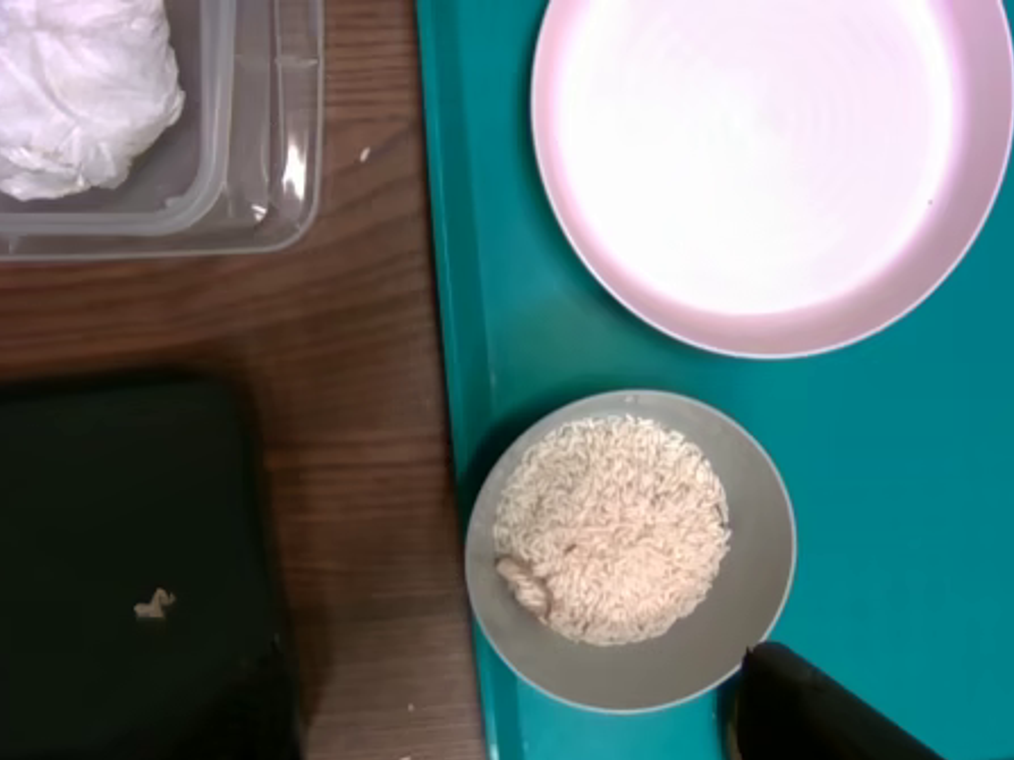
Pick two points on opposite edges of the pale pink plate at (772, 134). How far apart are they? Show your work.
Actual span ≈ 17.8 cm
Edges: (543, 179), (1001, 179)
Span in pixels = 1001 - 543 = 458 px
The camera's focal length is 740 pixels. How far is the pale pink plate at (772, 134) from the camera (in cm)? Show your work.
Depth = focal length × actual span / span in pixels = 740 × 17.8 / 458 = 28.8 cm
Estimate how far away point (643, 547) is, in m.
0.29
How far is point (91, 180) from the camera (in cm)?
24.7
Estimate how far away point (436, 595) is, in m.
0.31
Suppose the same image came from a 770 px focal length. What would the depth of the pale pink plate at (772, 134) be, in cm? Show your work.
Depth = focal length × actual span / span in pixels = 770 × 17.8 / 458 = 29.9 cm
